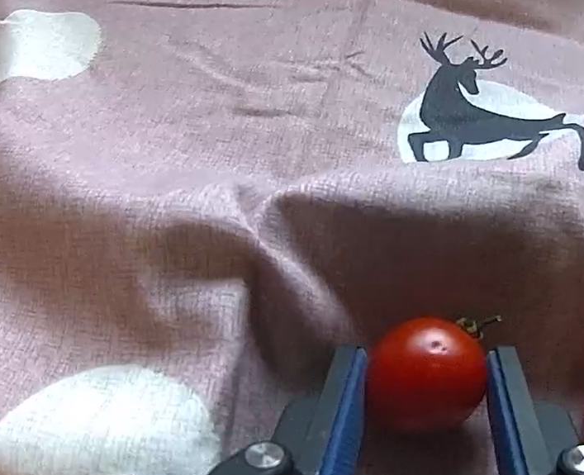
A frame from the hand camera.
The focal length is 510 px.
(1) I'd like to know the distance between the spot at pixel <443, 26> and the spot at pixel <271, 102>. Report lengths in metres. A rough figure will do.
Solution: approx. 0.09 m
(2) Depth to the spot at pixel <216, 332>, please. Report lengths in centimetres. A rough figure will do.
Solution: approx. 10 cm
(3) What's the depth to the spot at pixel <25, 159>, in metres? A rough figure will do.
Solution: approx. 0.14 m
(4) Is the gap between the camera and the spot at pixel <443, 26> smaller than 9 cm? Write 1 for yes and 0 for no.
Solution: 0
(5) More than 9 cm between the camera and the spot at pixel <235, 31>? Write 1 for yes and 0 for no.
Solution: 1
